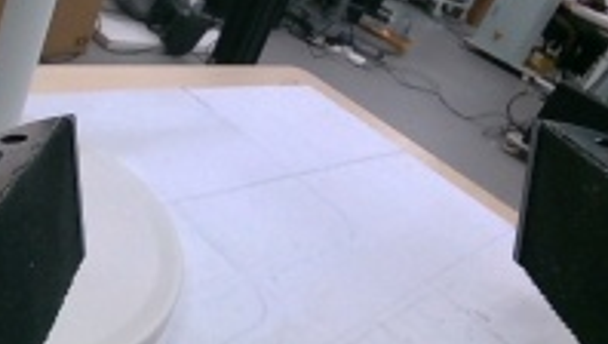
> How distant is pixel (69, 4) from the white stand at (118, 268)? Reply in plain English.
Approximately 175.5cm.
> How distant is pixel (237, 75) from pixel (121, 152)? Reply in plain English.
Approximately 28.3cm.
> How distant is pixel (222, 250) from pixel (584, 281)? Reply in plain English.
Approximately 30.6cm.
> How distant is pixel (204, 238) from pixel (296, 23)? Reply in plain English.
Approximately 331.5cm.
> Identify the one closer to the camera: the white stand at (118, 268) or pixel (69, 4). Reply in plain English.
The white stand at (118, 268).
